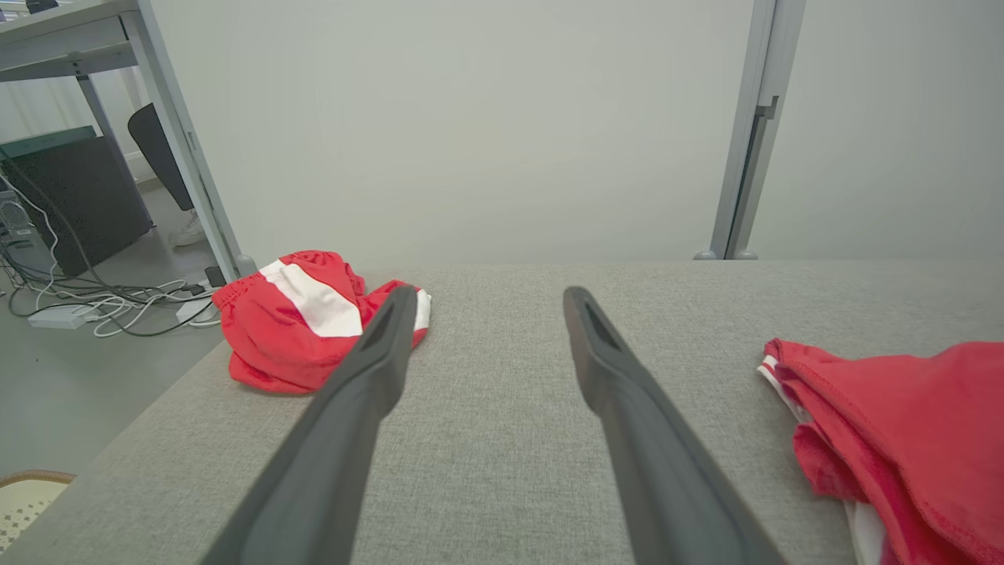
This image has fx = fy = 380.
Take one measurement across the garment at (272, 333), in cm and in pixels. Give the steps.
True size ≈ 13.7 cm
Edges: (235, 379), (337, 254)
Apparent size = √((337 − 235)² + (379 − 254)²) = 161 px
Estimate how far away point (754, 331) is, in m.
0.294
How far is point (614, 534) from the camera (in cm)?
17.8
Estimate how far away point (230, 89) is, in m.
0.669
